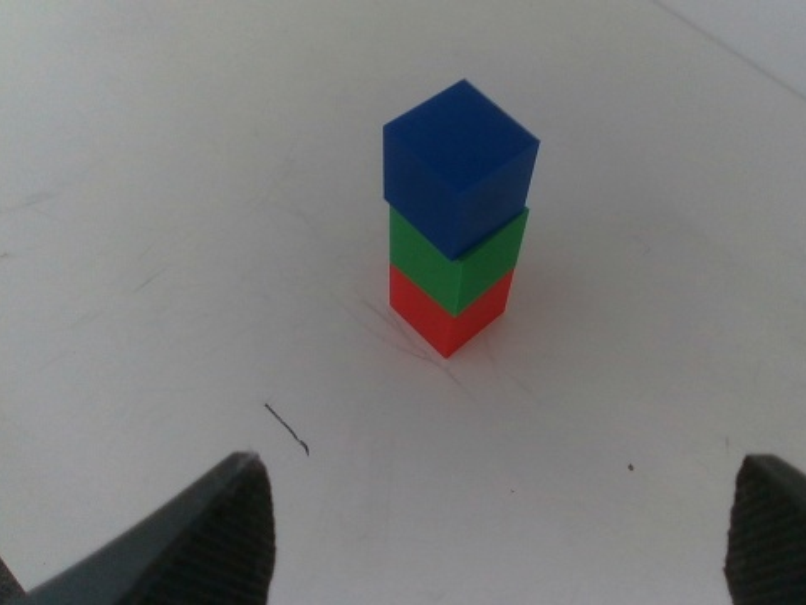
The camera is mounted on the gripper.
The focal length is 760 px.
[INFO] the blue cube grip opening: 7.0cm.
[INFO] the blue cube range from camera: 32.4cm.
